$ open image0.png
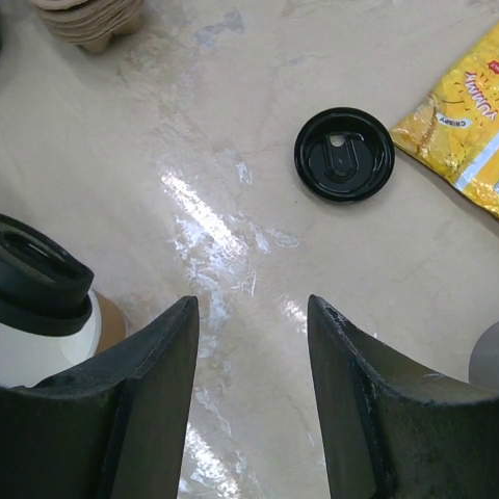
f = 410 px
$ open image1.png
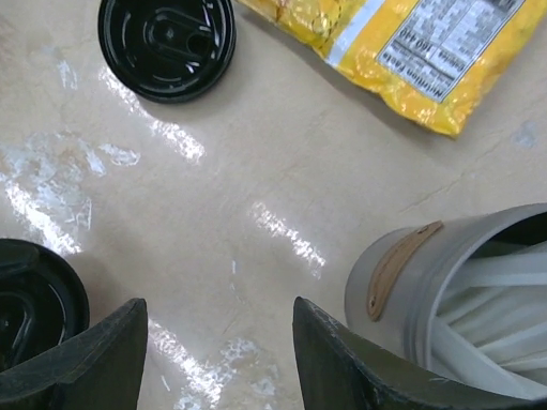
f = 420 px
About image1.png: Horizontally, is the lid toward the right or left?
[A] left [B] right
A
